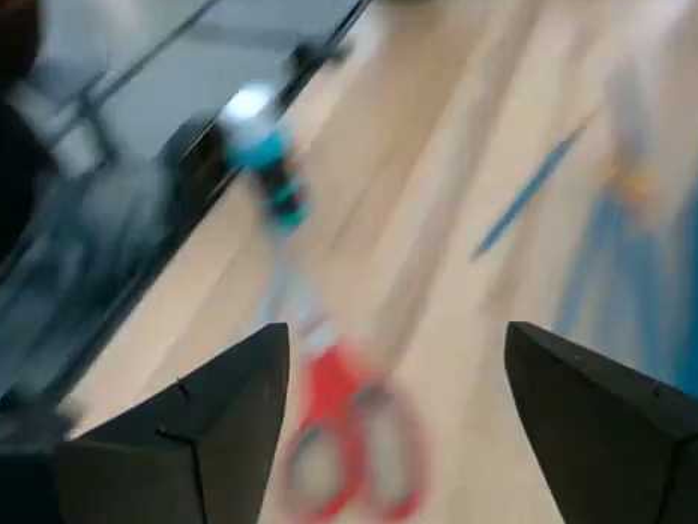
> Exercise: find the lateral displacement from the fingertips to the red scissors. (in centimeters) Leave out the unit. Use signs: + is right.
-0.8
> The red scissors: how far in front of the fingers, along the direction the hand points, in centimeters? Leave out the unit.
10.6
